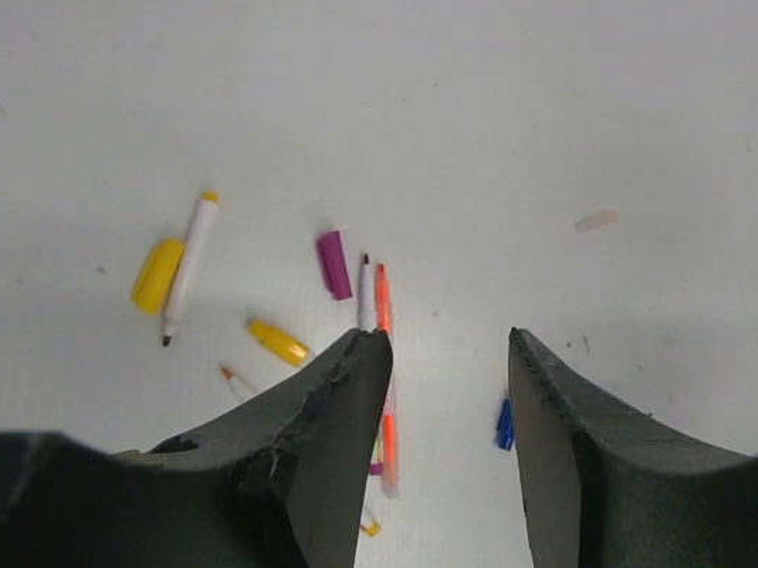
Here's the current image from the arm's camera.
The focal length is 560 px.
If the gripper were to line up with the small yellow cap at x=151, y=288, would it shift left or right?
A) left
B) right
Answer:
A
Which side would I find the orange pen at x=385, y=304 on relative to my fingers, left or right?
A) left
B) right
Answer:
A
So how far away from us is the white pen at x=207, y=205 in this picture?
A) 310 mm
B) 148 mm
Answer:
A
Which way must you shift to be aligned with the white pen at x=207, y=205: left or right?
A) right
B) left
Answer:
B
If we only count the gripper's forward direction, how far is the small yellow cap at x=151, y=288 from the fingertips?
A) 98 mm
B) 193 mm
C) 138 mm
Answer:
A
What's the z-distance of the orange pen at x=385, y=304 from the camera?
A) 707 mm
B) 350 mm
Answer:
B
